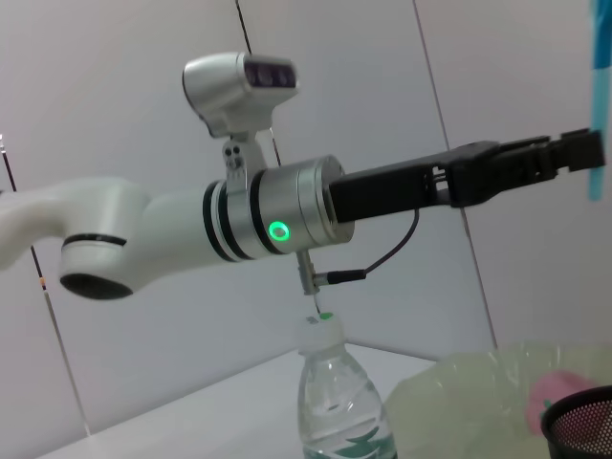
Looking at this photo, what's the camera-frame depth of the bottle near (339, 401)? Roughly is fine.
Roughly 37 cm from the viewpoint.
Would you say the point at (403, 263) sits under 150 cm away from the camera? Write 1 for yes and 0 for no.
1
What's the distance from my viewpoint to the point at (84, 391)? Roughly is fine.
Its depth is about 85 cm.
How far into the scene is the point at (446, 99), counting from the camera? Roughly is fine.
63 cm, roughly.
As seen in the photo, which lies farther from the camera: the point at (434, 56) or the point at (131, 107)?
The point at (131, 107), I'd say.
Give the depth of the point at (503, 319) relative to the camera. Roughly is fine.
About 65 cm from the camera.
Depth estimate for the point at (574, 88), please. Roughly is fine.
Somewhere near 50 cm.
